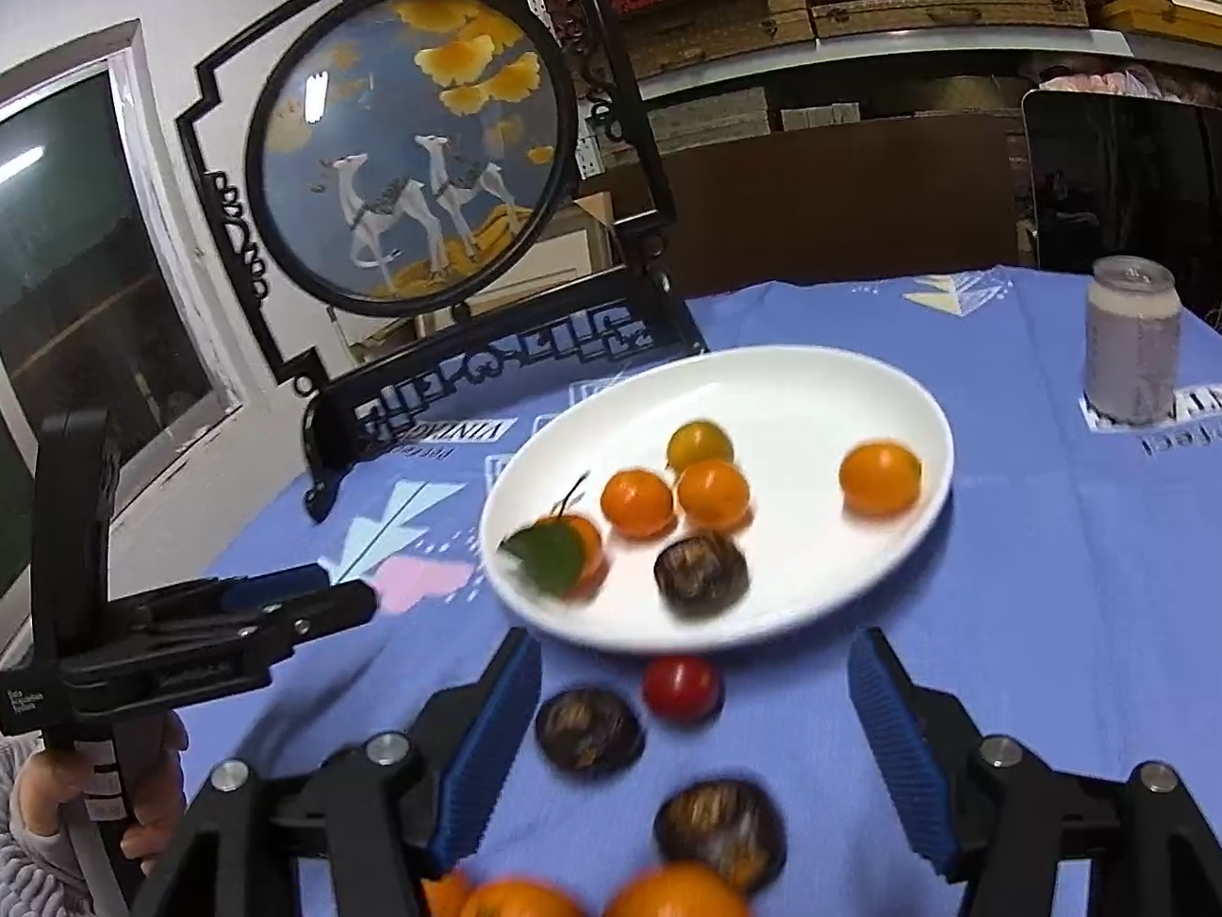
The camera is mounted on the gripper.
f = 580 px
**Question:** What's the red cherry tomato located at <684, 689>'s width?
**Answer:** 3 cm

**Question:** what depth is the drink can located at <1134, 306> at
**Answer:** 24 cm

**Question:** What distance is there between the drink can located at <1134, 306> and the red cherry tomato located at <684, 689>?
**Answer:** 30 cm

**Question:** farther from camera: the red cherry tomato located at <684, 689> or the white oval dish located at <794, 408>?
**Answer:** The white oval dish

